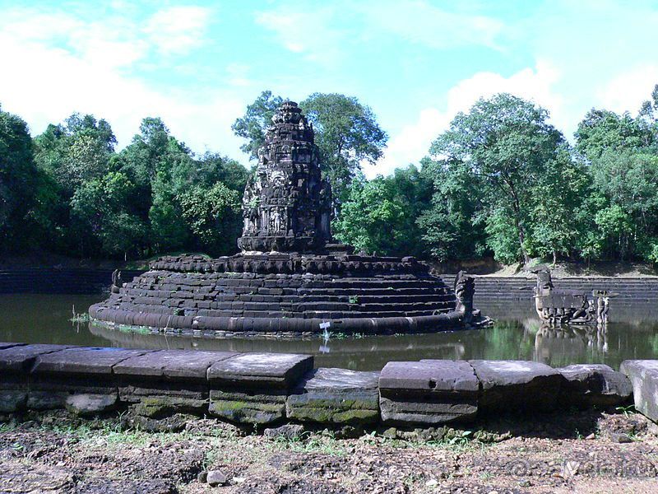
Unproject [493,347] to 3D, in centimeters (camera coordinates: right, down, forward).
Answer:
(313, 190, 1088)

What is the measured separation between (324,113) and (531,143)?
50.3 ft

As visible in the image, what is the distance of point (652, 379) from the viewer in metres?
3.35

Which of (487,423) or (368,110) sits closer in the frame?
(487,423)

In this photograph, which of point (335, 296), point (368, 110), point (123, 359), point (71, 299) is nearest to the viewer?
point (123, 359)

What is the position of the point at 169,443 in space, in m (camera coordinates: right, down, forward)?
(-0.91, 1.12, 3.27)

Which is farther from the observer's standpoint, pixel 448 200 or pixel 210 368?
pixel 448 200

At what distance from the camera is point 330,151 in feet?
135

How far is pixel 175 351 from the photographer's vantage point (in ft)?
13.7

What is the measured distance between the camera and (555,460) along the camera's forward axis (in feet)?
9.79

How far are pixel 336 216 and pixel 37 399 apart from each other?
1354 inches

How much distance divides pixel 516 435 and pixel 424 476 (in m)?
0.85

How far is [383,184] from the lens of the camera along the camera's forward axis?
118 feet

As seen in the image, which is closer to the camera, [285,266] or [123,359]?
[123,359]

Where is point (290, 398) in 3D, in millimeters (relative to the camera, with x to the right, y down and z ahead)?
(-233, 923, 3484)

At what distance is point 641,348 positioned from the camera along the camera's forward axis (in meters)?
10.6

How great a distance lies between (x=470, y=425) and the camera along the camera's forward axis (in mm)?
3395

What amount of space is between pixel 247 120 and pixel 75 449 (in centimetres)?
4195

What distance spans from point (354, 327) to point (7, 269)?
22037mm

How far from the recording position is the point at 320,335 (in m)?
12.5

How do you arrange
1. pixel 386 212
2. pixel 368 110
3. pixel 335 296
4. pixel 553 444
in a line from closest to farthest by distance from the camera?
pixel 553 444, pixel 335 296, pixel 386 212, pixel 368 110

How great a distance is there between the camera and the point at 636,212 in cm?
3198

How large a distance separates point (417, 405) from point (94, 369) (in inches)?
81.4
